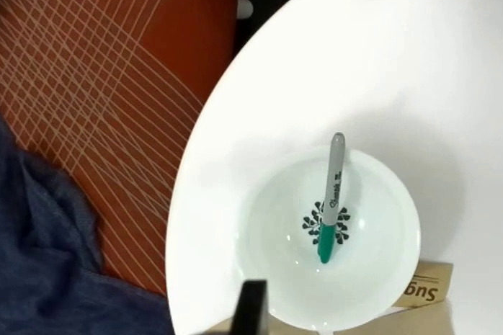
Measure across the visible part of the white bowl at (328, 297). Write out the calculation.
Physical size: about 14.0 cm
Edge pixels: (276, 171), (385, 310)
Size in the image = sqrt((385 - 276)^2 + (310 - 171)^2) = 177 px
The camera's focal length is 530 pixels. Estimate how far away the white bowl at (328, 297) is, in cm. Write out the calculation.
Distance from the camera = focal length * physical size / size in the image = 530 * 14.0 / 177 = 41.9 cm
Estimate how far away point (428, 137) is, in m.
0.453
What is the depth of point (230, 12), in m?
0.763
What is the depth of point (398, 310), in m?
0.489
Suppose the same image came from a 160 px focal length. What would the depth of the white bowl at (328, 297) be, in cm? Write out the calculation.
Distance from the camera = focal length * physical size / size in the image = 160 * 14.0 / 177 = 12.7 cm
